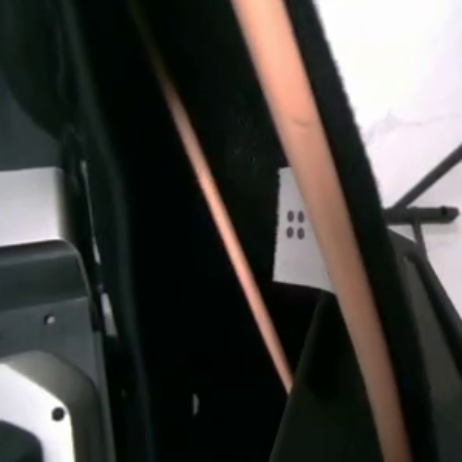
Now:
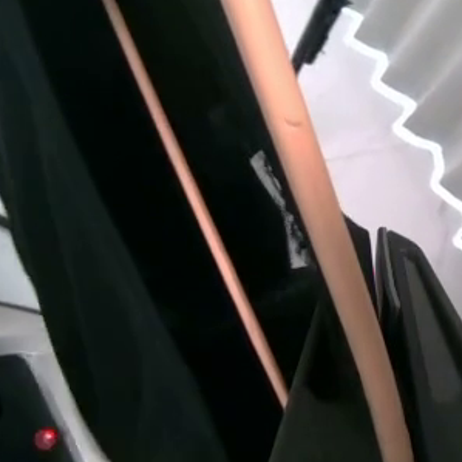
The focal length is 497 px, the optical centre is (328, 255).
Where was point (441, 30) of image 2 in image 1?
out of view
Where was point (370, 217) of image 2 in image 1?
out of view
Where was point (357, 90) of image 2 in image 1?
out of view
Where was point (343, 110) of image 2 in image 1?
out of view
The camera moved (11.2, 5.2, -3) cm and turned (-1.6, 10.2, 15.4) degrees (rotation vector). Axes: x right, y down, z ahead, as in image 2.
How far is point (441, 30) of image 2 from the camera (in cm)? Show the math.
In image 1: out of view, so can't triangulate
Estimated depth ≈ 134.1 cm
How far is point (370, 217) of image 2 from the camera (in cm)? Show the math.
In image 1: out of view, so can't triangulate
Estimated depth ≈ 140.2 cm
